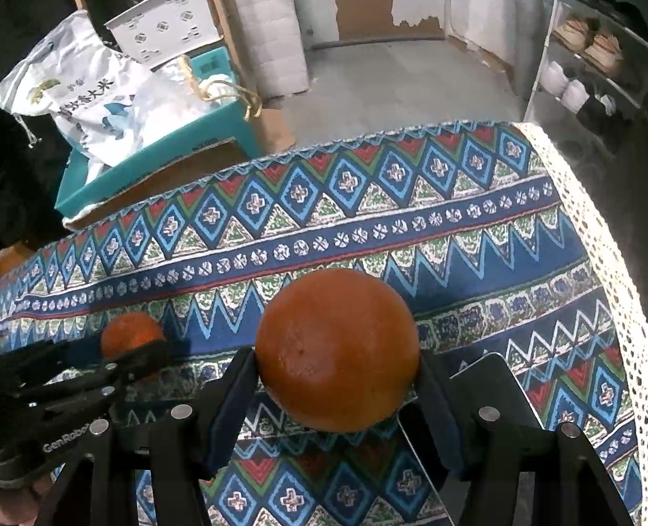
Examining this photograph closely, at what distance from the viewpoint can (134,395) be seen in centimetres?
17.6

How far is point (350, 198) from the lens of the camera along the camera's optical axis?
0.694 feet

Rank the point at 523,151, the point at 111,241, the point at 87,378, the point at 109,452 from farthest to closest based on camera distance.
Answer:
the point at 111,241 > the point at 523,151 > the point at 87,378 > the point at 109,452

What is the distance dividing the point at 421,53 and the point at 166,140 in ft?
4.194

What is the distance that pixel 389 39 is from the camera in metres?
1.177

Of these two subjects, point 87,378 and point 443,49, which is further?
point 443,49

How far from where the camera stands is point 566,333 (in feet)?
0.461

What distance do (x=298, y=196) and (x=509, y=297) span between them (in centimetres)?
16.3

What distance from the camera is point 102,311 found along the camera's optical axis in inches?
8.17

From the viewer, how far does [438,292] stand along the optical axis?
0.598 ft

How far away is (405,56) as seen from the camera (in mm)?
1078

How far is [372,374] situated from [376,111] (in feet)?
3.120

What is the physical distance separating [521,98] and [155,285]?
51.63 inches

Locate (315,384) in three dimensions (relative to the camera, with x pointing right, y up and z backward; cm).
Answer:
(-0.3, -3.8, -9.0)

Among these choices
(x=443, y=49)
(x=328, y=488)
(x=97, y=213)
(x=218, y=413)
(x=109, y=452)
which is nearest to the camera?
(x=109, y=452)

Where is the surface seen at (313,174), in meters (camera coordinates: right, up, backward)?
(-0.008, 0.066, -0.218)

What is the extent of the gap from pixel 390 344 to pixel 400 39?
5.384 feet

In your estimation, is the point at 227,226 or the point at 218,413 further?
the point at 227,226

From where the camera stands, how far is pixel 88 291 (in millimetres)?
214

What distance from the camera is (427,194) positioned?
208mm

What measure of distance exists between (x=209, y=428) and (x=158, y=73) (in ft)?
1.378

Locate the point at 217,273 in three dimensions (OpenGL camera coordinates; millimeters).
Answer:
(-77, -7, -207)

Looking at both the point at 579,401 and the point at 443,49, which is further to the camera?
the point at 443,49
